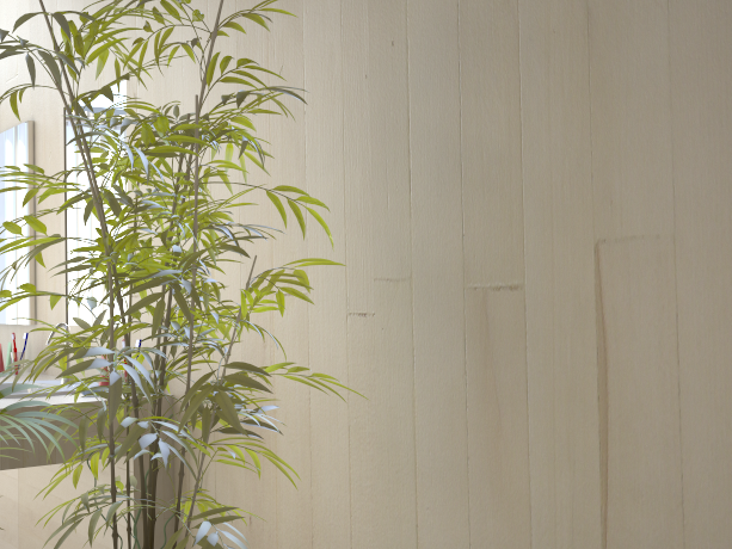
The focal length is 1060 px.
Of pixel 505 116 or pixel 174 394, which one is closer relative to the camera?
pixel 505 116

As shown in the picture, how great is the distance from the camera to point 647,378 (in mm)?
1772

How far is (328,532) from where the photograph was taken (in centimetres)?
262

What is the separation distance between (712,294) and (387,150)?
95 centimetres

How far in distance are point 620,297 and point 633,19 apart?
0.48 meters

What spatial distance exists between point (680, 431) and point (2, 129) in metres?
4.00

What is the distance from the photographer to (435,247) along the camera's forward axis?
2.26 meters

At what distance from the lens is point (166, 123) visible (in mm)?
1874

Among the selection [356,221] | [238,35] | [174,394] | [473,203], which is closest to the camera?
[473,203]

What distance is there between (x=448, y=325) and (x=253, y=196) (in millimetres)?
918

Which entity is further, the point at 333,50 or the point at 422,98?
the point at 333,50

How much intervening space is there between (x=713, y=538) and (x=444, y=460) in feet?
2.26

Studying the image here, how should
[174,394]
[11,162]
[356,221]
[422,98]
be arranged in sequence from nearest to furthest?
[422,98], [356,221], [174,394], [11,162]

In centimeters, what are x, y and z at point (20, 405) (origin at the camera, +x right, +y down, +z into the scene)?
(-64, 24, 201)

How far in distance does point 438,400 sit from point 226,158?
72 cm

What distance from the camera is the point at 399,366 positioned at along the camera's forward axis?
2.37 m

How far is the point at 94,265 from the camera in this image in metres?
1.97

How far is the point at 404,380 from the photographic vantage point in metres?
2.35

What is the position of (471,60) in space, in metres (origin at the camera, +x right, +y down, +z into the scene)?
(0.22, -0.44, 2.15)

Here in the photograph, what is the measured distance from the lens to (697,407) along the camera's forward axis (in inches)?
66.4

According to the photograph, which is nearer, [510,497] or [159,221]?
[510,497]

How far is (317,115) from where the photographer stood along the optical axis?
265cm

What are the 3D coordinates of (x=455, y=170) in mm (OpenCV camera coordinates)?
(187, -218, 2196)
